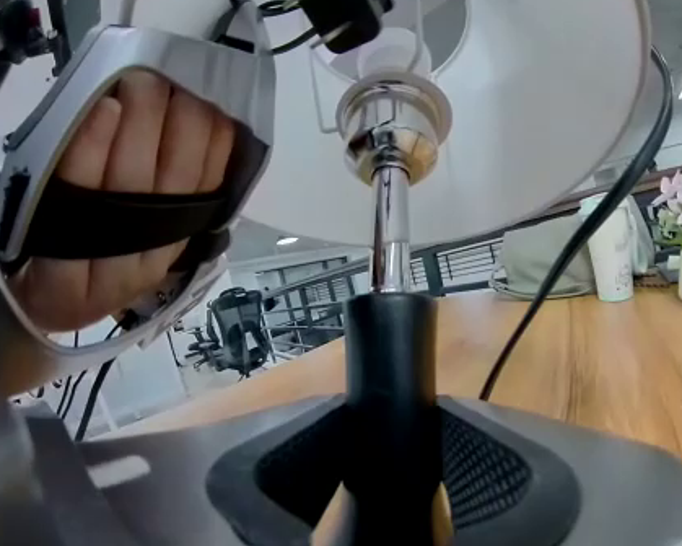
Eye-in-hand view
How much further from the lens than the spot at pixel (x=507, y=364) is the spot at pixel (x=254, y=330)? 2.03 metres.
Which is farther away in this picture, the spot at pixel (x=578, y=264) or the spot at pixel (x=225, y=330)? The spot at pixel (x=225, y=330).
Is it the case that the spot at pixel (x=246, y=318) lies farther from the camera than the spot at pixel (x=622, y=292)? Yes.
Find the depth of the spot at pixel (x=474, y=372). 0.26 metres.
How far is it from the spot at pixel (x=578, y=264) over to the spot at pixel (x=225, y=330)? 2.35 metres.
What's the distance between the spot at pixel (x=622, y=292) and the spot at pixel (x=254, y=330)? 2.45 metres.
